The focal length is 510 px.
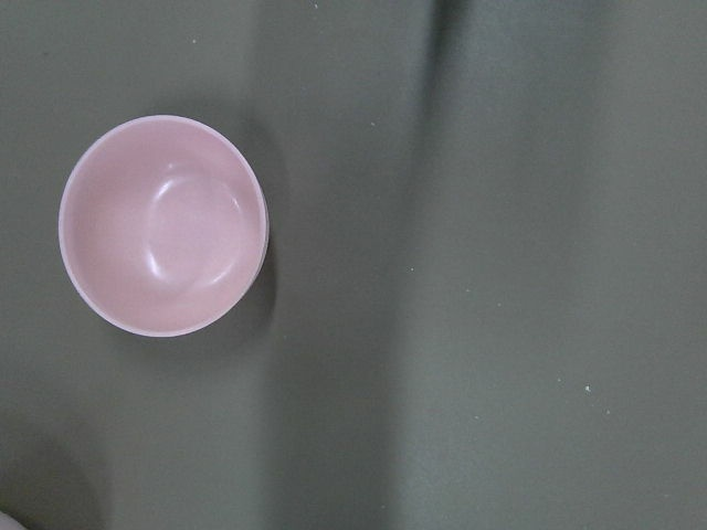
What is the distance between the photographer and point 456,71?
0.339 metres

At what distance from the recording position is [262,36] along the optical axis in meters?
0.357

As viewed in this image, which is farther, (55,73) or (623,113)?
(55,73)

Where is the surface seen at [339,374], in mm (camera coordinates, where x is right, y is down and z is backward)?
(-10, 76, -348)

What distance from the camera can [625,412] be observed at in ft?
1.067

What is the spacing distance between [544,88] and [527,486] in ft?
0.849

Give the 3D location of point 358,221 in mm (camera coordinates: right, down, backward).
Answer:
(2, -29, -348)

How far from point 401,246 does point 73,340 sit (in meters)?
0.249

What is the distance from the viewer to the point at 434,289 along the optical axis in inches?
13.41

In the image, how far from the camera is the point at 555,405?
1.085ft

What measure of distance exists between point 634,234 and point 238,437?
0.973ft

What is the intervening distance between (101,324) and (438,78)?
29.4 centimetres

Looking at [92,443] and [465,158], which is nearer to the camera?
[465,158]

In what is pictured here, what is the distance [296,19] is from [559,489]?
0.360 meters

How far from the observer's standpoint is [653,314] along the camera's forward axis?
1.062ft

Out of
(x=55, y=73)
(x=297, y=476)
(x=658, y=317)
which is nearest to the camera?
(x=658, y=317)

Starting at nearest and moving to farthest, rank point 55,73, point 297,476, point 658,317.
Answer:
point 658,317 → point 297,476 → point 55,73

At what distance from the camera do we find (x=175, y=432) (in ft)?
1.189

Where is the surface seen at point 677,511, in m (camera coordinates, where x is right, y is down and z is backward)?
(0.204, 0.157, -0.321)

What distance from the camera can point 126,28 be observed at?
0.371 metres

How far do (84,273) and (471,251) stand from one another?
249mm

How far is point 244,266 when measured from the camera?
0.344 m

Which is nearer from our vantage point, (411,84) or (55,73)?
(411,84)
